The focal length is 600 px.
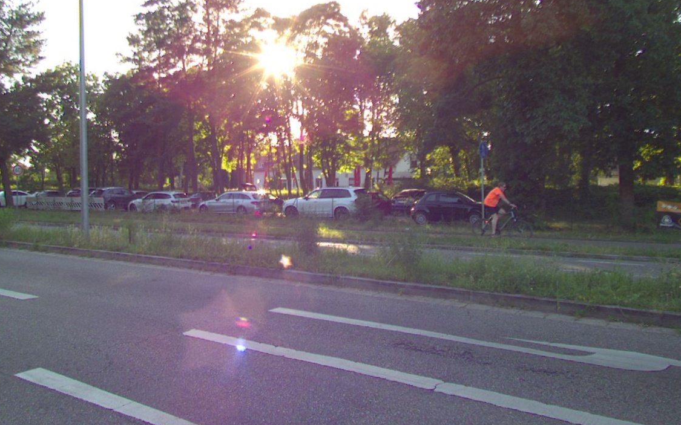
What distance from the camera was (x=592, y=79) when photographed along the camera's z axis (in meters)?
24.5

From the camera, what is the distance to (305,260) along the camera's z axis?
981 centimetres

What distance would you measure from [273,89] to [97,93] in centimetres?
2594

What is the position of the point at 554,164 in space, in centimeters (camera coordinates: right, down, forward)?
(798, -181, 2422)

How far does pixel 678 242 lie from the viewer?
20096 mm

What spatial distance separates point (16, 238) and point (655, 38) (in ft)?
65.1

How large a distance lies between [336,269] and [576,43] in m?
17.2

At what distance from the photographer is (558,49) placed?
23.7 meters

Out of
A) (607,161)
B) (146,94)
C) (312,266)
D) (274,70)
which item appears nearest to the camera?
(312,266)

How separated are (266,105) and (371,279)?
36.7m

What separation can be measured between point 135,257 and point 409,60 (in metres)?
33.7

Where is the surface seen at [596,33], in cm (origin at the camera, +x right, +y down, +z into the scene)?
(773, -536, 1960)

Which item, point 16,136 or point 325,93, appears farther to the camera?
point 325,93

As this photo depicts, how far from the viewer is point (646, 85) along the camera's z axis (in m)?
22.0

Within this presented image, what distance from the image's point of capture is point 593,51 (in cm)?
2099

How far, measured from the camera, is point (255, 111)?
144 ft

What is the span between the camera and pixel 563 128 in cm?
1972

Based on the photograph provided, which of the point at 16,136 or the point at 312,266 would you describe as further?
the point at 16,136

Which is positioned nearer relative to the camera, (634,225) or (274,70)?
(634,225)

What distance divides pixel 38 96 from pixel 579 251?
38.1m

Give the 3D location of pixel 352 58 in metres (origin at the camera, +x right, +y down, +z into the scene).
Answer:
(0.76, -11.07, 44.85)

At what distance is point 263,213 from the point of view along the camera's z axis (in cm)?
3119

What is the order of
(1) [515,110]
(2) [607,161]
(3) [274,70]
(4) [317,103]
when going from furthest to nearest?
(3) [274,70] → (4) [317,103] → (2) [607,161] → (1) [515,110]
